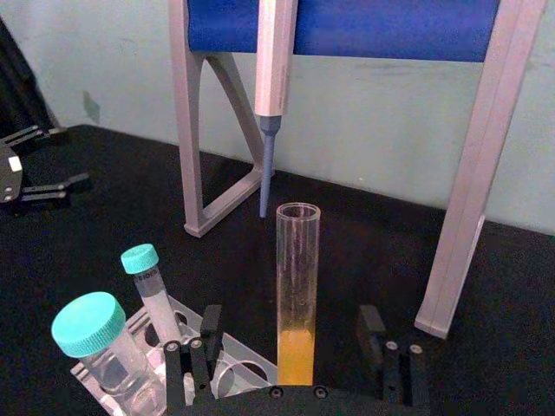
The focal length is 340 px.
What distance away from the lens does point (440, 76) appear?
337 millimetres

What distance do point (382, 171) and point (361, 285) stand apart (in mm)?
168

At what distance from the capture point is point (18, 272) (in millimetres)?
404

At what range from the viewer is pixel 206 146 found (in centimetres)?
60.3

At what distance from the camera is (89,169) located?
609mm

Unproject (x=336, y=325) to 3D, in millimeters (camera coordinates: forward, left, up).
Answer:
(302, -55, -104)

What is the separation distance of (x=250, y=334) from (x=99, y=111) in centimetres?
67.1

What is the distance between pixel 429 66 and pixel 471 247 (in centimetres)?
19.6

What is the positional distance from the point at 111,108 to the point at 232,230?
483mm

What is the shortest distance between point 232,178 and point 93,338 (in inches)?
14.58

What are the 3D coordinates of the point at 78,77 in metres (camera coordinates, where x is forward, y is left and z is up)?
(0.722, 0.420, 0.280)

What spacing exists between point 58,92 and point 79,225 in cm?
52.2

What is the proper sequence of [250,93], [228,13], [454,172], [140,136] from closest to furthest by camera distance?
[228,13], [454,172], [250,93], [140,136]

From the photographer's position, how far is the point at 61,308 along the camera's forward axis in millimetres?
350

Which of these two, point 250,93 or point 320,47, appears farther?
point 250,93

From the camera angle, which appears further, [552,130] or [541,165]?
[541,165]

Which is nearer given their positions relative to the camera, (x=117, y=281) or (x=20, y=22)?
(x=117, y=281)

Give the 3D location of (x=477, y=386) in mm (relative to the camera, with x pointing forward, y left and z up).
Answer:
(246, -147, -130)

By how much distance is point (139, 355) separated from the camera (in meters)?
0.21

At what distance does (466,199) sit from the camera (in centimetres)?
23.1

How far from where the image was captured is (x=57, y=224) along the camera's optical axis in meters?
0.48

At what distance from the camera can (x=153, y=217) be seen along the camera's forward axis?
46.4 cm

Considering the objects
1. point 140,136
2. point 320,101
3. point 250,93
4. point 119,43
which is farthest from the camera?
point 140,136
